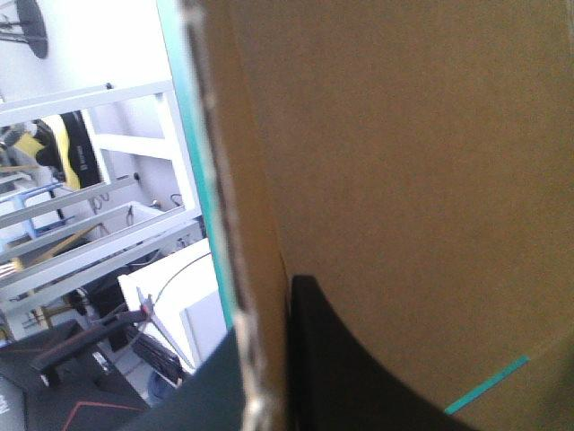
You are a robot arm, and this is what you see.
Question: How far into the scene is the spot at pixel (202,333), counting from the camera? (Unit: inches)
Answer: 54.3 inches

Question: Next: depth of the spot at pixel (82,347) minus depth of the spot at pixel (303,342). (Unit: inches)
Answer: 127.4 inches

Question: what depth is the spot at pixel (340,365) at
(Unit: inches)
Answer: 3.0 inches

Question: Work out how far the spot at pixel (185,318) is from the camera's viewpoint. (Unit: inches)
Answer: 52.6 inches

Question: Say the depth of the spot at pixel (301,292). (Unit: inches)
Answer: 4.1 inches

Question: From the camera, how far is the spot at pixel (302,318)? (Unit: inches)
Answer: 3.7 inches

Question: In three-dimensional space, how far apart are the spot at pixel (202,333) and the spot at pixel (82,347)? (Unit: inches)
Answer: 94.9 inches

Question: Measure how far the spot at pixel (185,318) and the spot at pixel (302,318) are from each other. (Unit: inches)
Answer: 52.1 inches

